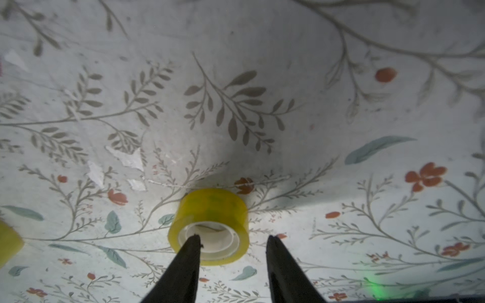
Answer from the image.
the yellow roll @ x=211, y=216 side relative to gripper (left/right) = left
